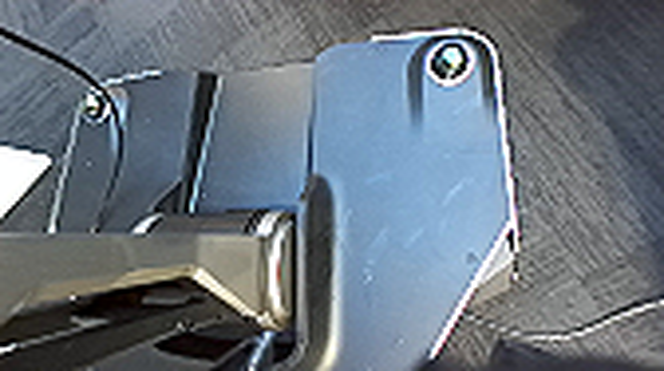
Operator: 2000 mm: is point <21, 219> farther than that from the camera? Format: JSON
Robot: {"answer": false}
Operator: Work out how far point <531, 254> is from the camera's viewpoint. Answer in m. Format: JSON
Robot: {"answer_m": 0.620}
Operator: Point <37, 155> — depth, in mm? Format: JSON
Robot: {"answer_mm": 967}
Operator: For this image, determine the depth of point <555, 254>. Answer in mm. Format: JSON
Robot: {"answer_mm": 610}
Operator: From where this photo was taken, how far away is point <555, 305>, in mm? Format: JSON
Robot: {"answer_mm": 603}
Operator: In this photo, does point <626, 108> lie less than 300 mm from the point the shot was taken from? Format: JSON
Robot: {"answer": false}
